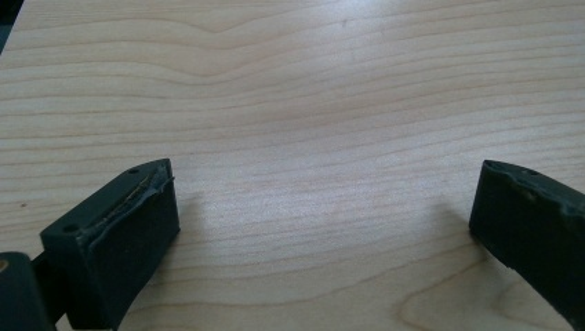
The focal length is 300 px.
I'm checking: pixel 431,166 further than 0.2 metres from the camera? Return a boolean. false
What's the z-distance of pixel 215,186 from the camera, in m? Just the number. 0.116
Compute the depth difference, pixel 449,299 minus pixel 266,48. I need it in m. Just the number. -0.048
